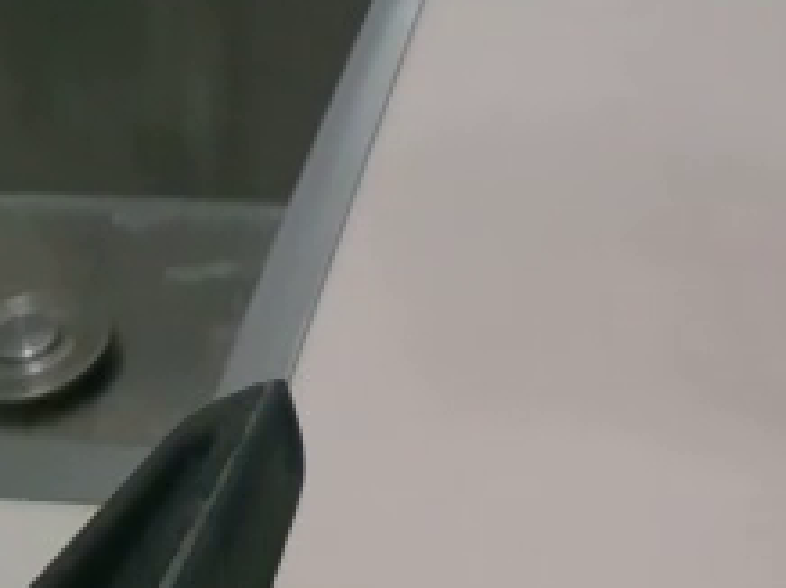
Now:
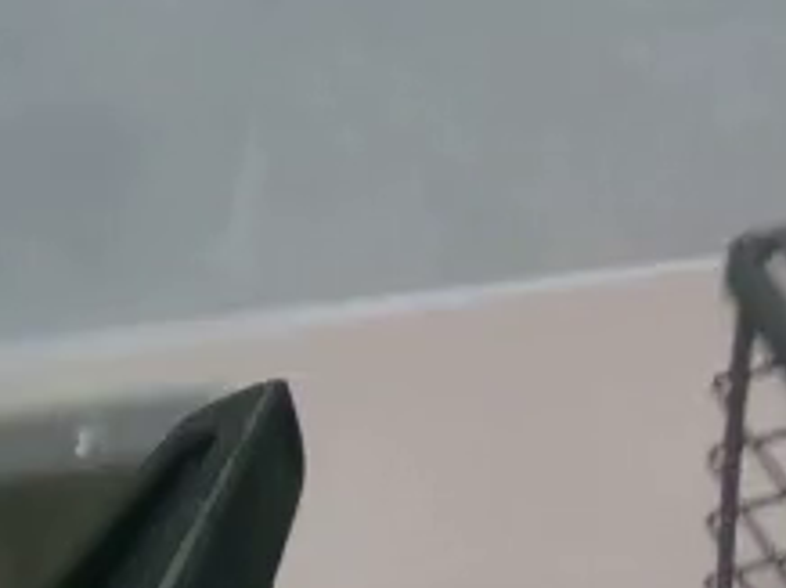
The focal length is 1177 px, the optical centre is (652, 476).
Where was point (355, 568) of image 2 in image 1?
[579, 62]
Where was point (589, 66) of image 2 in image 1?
out of view
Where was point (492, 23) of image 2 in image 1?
out of view
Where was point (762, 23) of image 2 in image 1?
out of view
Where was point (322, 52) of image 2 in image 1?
out of view
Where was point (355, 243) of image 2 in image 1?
out of view
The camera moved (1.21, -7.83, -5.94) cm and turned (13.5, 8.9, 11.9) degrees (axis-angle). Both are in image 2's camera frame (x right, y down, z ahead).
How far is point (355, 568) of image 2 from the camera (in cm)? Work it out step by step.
Match in image 1: (579, 62)
Lens distortion: small
With the camera's turn undone = (579, 62) rotated by (-13.5, -8.9, -11.9) degrees = (347, 388)
Parallax in y = 388 - 568 = -180 px
Pixels from centre = 388 - 476 = -88 px
Depth = (focal length × move down - pixels from centre × move ahead) / parallax = (1177 × (-7.83) - (-88) × (-5.94)) / (-180) = (-9215.91 - 522.72) / (-180) = -9738.63 / (-180) = 54.1 cm
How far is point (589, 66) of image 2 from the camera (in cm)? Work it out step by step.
Match in image 1: out of view, so can't triangulate
Depth by eye ≈ 69.7 cm
